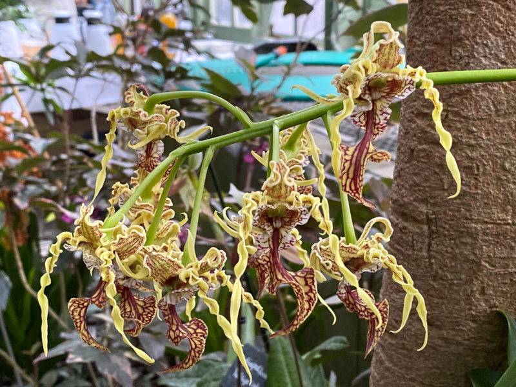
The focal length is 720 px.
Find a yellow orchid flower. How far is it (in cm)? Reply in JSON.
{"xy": [277, 234], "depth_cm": 39.8}
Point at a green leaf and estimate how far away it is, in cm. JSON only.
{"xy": [380, 14], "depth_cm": 76.7}
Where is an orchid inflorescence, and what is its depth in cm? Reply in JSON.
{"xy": [257, 225], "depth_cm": 39.0}
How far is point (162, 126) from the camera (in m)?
0.443
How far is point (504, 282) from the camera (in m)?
0.560
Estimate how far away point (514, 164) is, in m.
0.534
